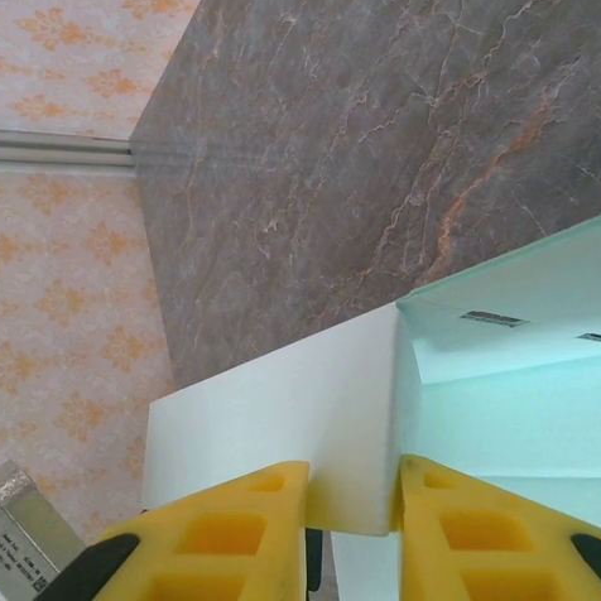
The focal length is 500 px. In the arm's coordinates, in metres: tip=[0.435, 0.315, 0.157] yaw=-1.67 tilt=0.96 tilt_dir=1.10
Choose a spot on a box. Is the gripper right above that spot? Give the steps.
Box: pixel (563, 399)
Spot straight below the gripper: (355, 479)
Offset right in the picture ≈ -0.022 m (measured in the arm's xy plane; from this camera angle, the point appears right of the landing spot)
Offset up in the picture ≈ -0.017 m (measured in the arm's xy plane; from this camera angle, the point appears above the landing spot)
Picture right, in the arm's axes = (cos(yaw), sin(yaw)) = (cos(-1.67), sin(-1.67)) = (-0.099, -0.995)
Picture up, in the arm's axes = (-sin(yaw), cos(yaw)) = (0.995, -0.099)
Move = offset right × picture right + offset up × picture up = -0.022 × (-0.099, -0.995) + (-0.017) × (0.995, -0.099) = (-0.015, 0.024) m
Target = tip + move = (0.435, 0.315) + (-0.015, 0.024) = (0.420, 0.339) m
Length of the move = √((-0.015)² + 0.024²) = 0.028 m
Lined up (within 0.02 m)? 0.028 ≥ 0.02, so no
